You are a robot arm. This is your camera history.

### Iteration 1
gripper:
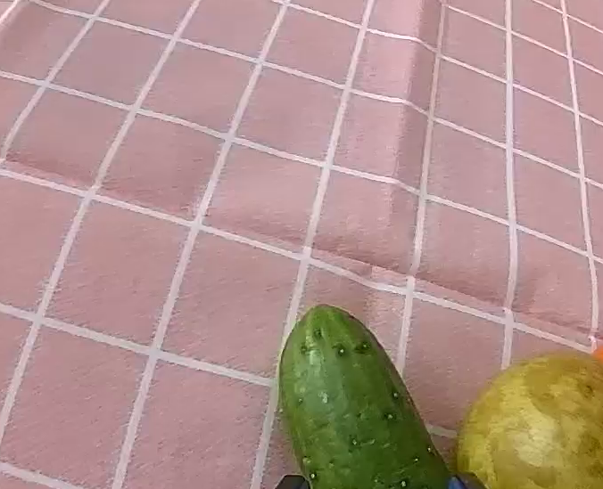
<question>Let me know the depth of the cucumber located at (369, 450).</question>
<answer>I'd estimate 16.0 cm.</answer>

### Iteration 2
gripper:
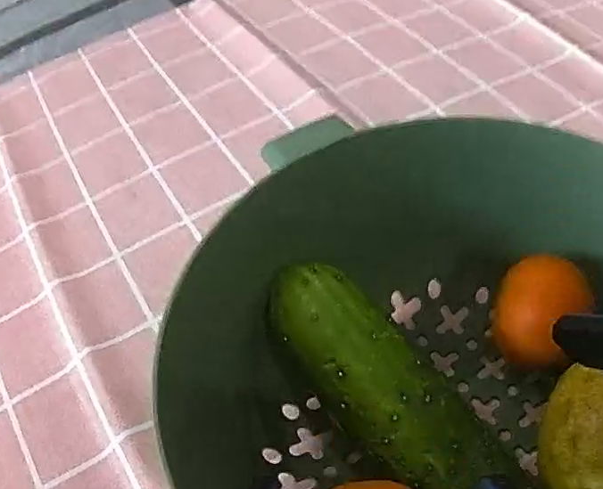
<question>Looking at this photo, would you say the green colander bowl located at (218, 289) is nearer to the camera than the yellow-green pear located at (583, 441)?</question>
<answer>Nope.</answer>
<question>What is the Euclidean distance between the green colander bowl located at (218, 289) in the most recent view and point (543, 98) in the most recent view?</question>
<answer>About 25.0 cm, straight-line.</answer>
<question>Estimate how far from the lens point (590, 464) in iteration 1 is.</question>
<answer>The depth is 14.6 cm.</answer>
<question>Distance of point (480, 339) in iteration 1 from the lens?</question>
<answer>Somewhere near 22.5 cm.</answer>
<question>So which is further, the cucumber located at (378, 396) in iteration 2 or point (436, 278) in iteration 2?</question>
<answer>Point (436, 278) in iteration 2 is further away.</answer>
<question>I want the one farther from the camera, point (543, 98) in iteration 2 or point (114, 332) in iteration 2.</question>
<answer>I think point (543, 98) in iteration 2.</answer>
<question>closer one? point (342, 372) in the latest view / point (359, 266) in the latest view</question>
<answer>Point (342, 372) in the latest view is nearer the lens.</answer>
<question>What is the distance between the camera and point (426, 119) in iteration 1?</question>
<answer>That's 27.9 cm.</answer>
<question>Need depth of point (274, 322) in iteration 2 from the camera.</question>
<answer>Estimated at 22.4 cm.</answer>
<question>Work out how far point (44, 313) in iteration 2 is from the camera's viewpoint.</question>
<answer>I'd say 29.4 cm.</answer>
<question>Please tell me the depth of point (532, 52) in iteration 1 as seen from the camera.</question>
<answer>Approximately 33.1 cm.</answer>
